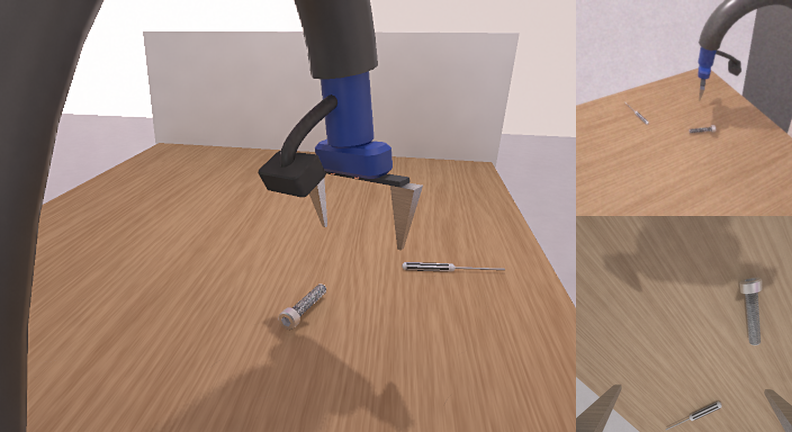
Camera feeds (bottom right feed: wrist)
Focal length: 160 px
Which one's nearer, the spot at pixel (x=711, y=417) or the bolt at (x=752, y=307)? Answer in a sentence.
Depth-wise, of the spot at pixel (x=711, y=417) and the bolt at (x=752, y=307), the nearer is the bolt at (x=752, y=307).

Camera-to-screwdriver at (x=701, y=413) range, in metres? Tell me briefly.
The screwdriver at (x=701, y=413) sits 0.311 m from the camera.

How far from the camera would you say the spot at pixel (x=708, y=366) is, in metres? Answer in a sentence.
The spot at pixel (x=708, y=366) lies at roughly 0.271 m from the camera.

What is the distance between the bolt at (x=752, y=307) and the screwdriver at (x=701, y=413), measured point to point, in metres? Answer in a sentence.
The estimated distance from the screwdriver at (x=701, y=413) to the bolt at (x=752, y=307) is 0.232 m.

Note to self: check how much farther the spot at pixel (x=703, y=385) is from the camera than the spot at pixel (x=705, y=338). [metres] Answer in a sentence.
The difference in camera distance, the spot at pixel (x=703, y=385) minus the spot at pixel (x=705, y=338), is 0.044 m.

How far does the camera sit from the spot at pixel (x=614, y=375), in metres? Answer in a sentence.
The image puts the spot at pixel (x=614, y=375) at a depth of 0.307 m.

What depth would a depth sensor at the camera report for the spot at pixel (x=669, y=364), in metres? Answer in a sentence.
By my estimate, the spot at pixel (x=669, y=364) is 0.279 m from the camera.

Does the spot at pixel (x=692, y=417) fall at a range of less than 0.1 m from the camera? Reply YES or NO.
NO

